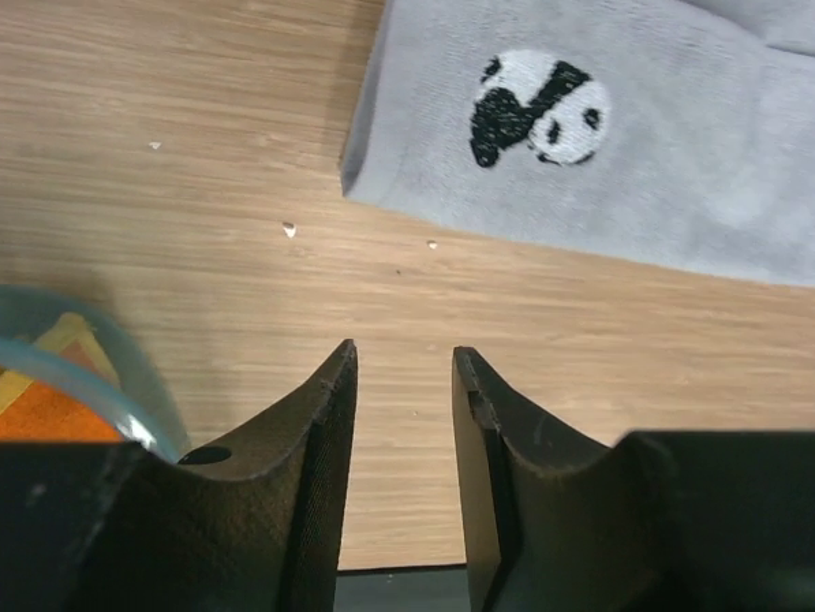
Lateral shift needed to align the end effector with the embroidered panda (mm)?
52 millimetres right

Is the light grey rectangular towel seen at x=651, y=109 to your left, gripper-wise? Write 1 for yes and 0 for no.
0

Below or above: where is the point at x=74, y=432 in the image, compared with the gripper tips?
below

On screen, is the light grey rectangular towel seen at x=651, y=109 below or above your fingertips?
above

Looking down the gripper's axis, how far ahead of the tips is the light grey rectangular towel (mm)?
127 millimetres

